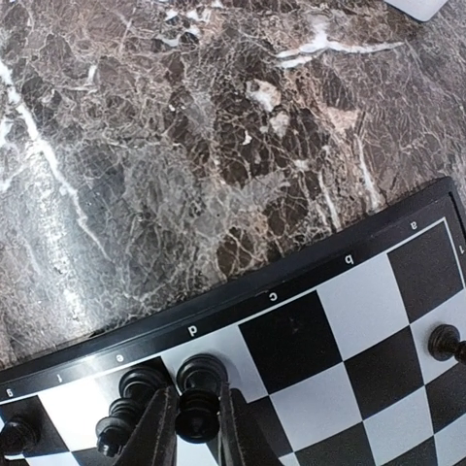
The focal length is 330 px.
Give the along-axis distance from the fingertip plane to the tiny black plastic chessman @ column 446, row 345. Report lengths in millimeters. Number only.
11

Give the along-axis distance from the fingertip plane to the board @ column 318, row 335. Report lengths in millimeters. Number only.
25

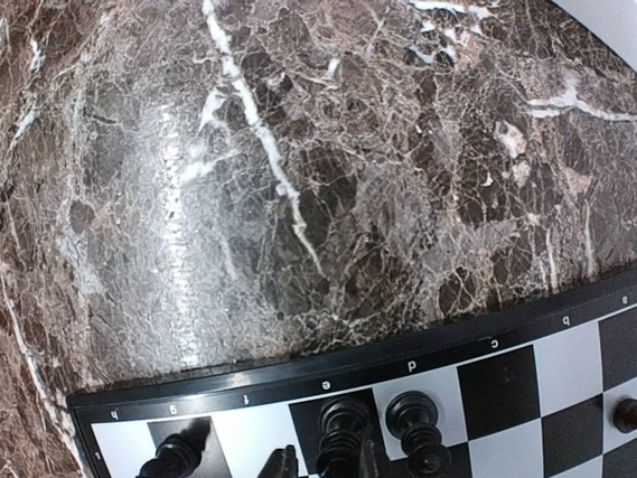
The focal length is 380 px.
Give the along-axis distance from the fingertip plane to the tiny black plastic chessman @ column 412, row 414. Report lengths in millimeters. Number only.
26

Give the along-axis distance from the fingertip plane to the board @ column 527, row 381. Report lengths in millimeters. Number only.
36

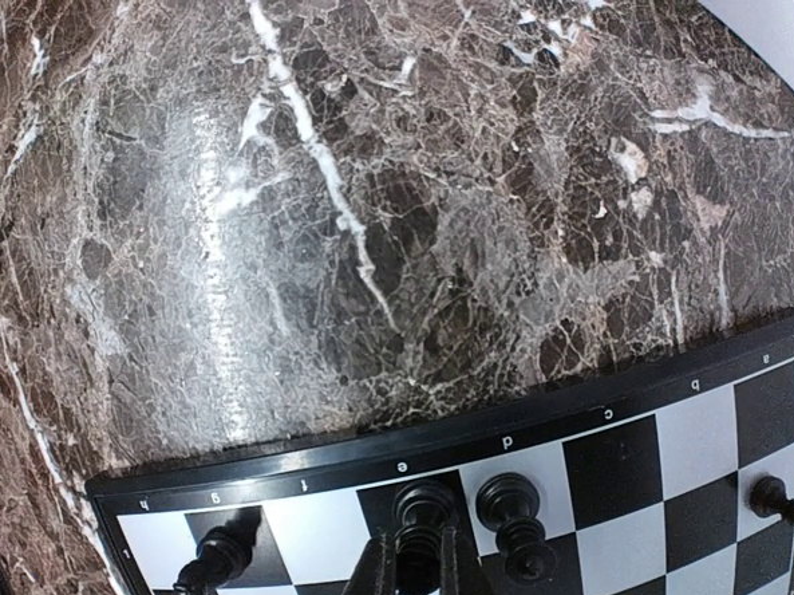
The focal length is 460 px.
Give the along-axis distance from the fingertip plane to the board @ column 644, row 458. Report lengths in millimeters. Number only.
35

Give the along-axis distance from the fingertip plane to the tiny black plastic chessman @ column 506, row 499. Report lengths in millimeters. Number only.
24

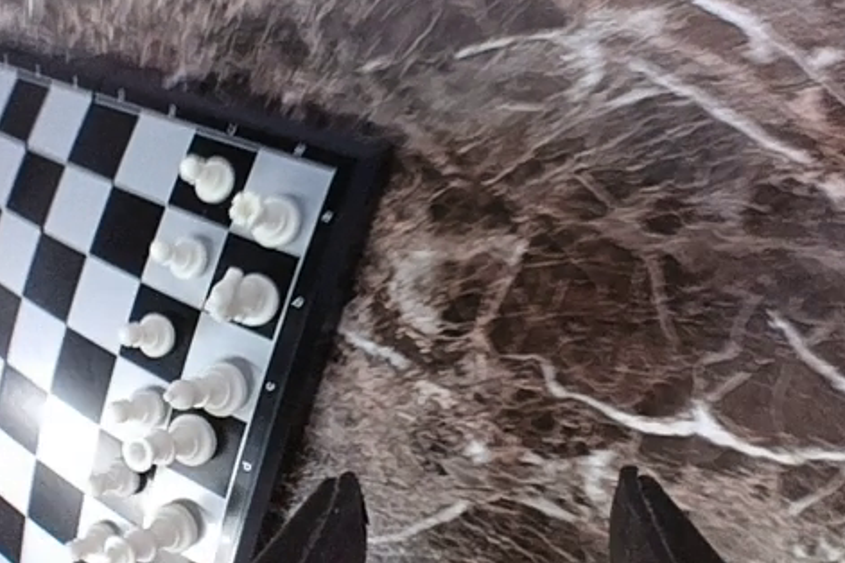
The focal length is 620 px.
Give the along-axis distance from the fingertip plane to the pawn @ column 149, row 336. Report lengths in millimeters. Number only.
93

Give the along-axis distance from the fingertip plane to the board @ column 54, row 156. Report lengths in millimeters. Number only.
153

